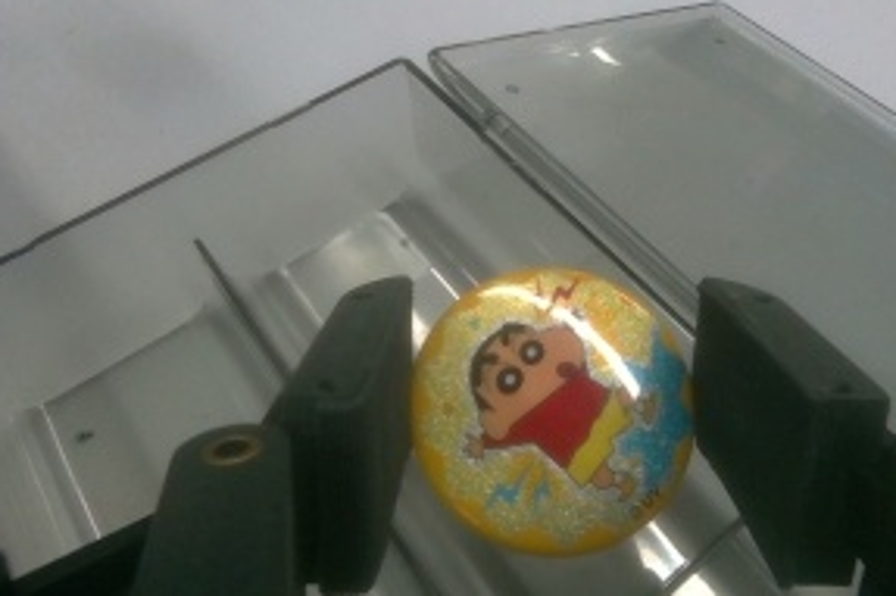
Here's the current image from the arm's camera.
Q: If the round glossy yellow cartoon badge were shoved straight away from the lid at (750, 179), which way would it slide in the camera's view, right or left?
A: Left
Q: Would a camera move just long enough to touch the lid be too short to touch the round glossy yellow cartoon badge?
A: No
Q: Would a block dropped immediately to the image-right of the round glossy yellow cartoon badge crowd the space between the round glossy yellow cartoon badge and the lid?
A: Yes
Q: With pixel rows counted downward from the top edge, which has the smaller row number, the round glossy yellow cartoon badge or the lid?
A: The lid
